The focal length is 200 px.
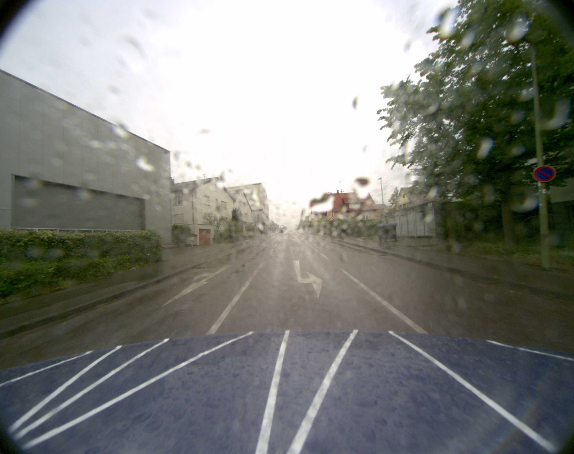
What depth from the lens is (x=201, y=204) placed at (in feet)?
97.9

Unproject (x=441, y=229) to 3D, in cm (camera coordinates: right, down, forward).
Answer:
(906, 0, 1187)

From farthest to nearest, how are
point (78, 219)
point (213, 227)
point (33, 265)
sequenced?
point (213, 227), point (78, 219), point (33, 265)

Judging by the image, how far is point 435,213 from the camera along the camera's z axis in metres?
12.3

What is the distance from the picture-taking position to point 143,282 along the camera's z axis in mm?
8979

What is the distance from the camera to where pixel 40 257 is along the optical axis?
6259mm

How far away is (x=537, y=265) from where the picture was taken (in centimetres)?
577

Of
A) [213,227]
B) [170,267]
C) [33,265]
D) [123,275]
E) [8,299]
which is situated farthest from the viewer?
[213,227]

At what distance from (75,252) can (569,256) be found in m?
15.9

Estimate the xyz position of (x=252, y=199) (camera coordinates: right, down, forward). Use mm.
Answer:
(-11378, -9371, 64522)

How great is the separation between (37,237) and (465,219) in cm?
2041

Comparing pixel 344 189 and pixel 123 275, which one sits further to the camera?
pixel 344 189

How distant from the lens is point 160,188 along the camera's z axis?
21.3 m

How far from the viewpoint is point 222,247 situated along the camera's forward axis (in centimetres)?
1879

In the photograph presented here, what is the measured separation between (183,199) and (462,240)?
32.3m

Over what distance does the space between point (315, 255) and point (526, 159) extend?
8.43 meters

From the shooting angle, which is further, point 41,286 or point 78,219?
point 78,219

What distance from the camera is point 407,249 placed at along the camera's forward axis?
35.9ft

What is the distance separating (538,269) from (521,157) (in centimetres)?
322

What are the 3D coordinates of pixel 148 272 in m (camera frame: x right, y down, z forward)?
(-5.62, 1.76, 8.11)

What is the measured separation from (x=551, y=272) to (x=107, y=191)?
81.6 feet

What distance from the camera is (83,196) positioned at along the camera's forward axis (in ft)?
50.3

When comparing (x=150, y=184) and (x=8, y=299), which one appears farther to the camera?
(x=150, y=184)
